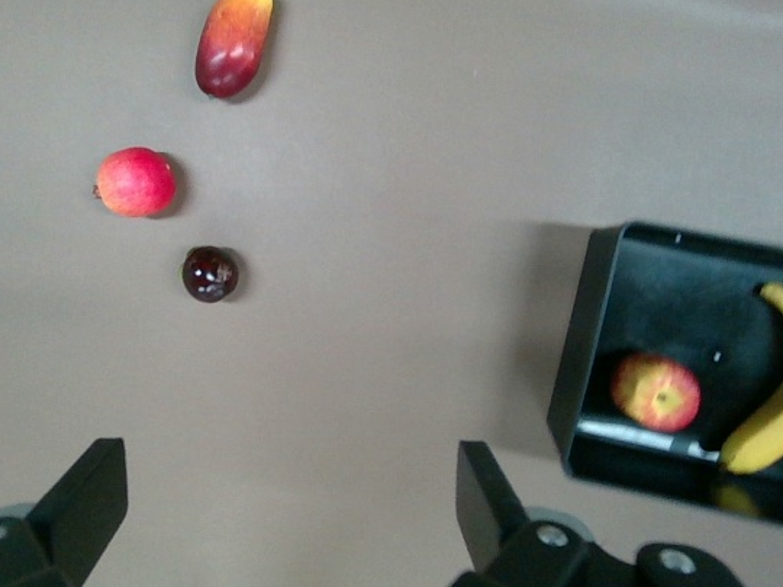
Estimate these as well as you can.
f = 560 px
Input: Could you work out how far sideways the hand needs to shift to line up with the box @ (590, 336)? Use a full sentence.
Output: I need to move sideways to line up with the box, and the move is 250 millimeters to the right.
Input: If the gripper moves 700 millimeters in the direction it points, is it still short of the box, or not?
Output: No
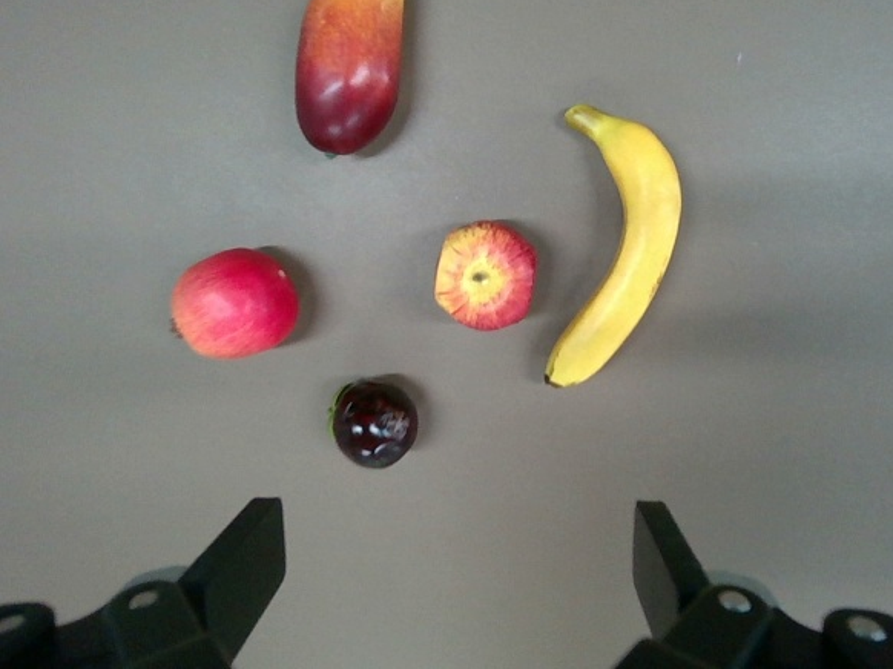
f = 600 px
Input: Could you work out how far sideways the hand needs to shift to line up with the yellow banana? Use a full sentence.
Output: I need to move sideways to line up with the yellow banana, and the move is 92 millimeters to the right.
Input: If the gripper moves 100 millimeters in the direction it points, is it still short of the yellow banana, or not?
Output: Yes
